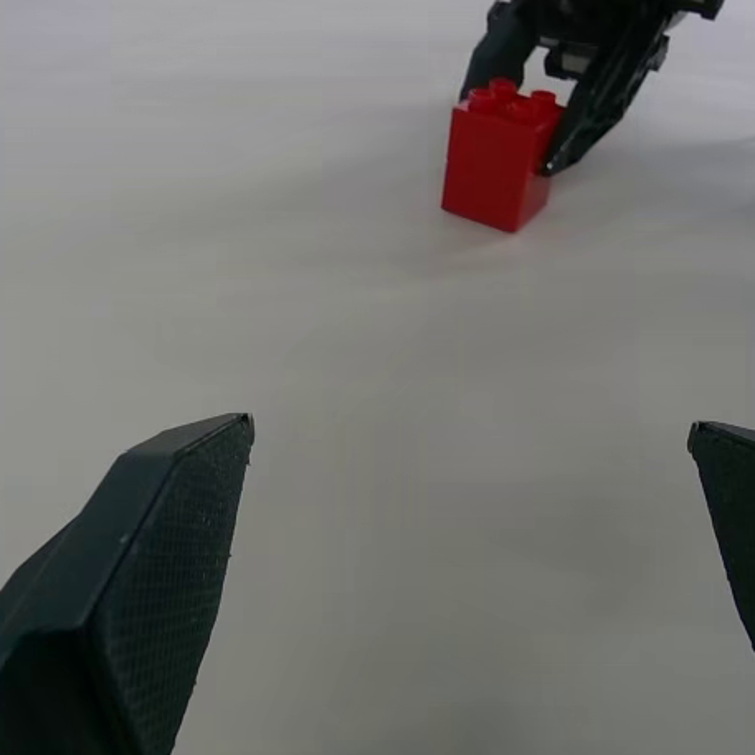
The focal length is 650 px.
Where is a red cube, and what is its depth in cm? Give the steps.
Pixel: (506, 152)
Endpoints: (486, 224), (513, 83)
Size in the image = √((513 - 486)² + (224 - 83)²) = 144 px
Physical size ≈ 5.3 cm
Depth = focal length · physical size / size in the image = 650 · 5.3 / 144 = 23.9 cm
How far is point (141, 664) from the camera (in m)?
0.064
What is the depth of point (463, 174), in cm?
25.3
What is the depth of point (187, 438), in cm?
8.4
